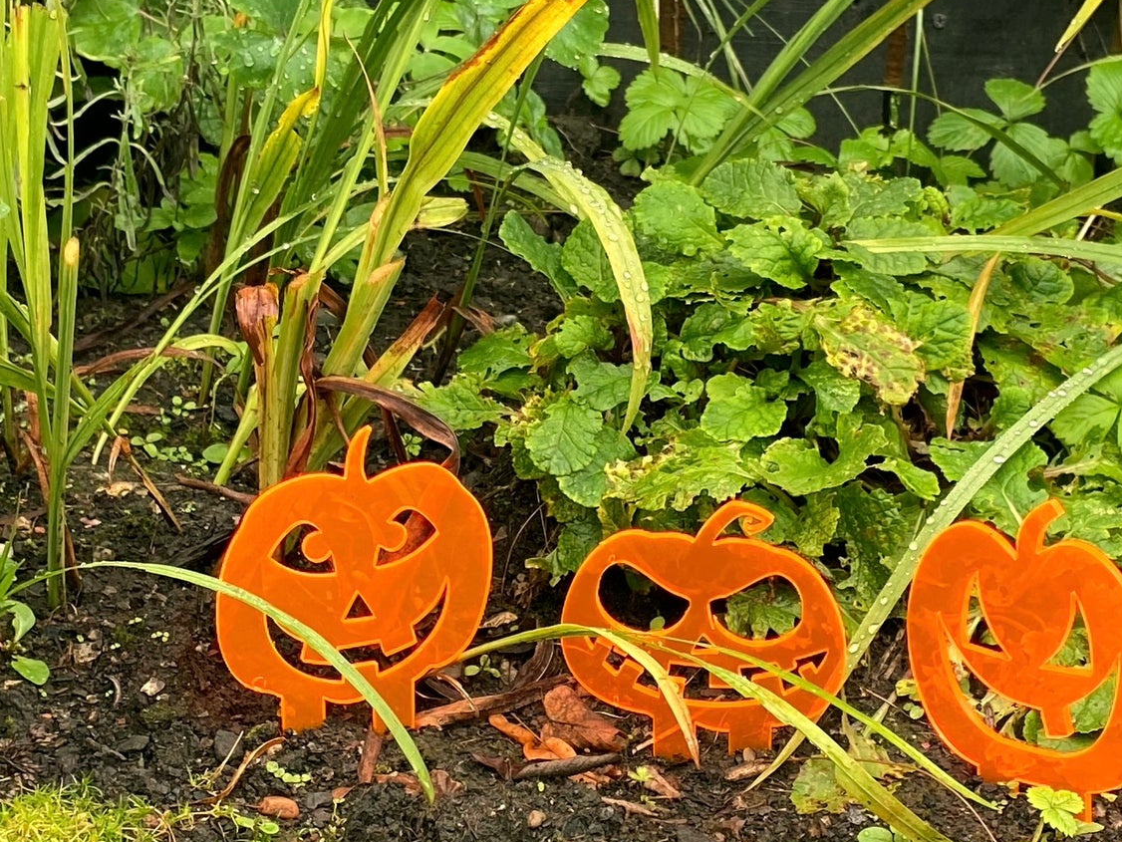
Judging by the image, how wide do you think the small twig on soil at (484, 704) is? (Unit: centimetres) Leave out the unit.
0.7
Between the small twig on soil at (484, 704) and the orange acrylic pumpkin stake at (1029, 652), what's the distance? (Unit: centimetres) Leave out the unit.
21.0
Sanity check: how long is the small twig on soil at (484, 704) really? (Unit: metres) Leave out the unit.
0.061
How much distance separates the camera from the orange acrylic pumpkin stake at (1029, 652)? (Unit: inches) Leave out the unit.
34.1
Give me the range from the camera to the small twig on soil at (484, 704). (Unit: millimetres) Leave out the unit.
924
